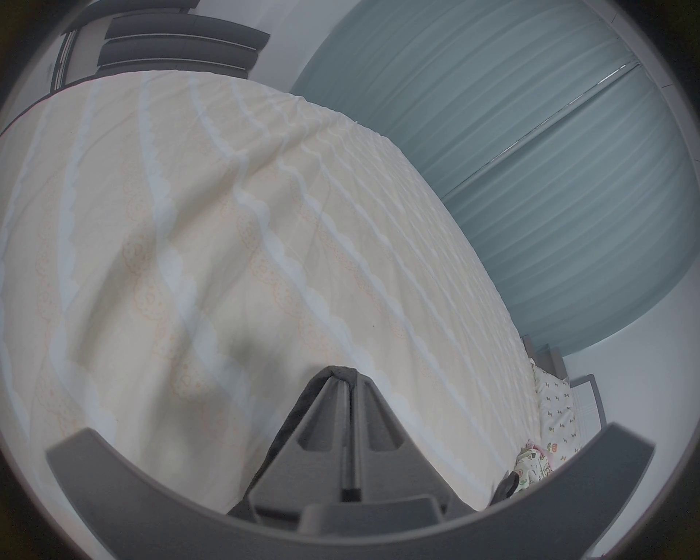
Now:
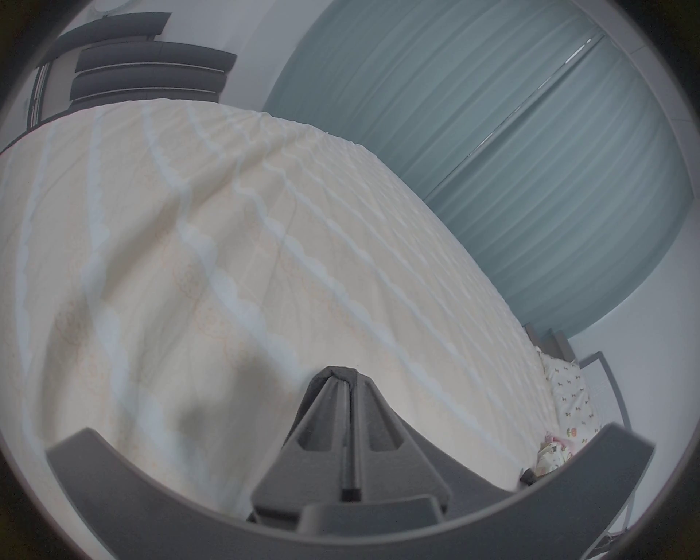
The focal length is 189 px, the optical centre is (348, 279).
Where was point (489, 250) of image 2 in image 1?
[498, 256]
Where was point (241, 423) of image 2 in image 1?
[281, 354]
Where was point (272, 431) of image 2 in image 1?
[304, 364]
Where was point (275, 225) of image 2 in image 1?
[313, 202]
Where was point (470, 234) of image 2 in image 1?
[482, 238]
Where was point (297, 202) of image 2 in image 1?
[331, 185]
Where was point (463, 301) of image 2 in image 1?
[467, 297]
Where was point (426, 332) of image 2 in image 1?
[431, 314]
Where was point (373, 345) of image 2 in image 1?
[386, 313]
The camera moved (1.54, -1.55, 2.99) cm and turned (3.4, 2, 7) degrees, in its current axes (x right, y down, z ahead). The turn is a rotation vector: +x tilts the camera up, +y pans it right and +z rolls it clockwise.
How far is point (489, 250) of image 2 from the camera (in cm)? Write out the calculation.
In image 1: (498, 256)
Lens distortion: too large to triangulate
Estimated depth ≈ 107.3 cm
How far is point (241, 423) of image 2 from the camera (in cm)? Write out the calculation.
In image 1: (281, 354)
Lens distortion: too large to triangulate
Estimated depth ≈ 7.2 cm
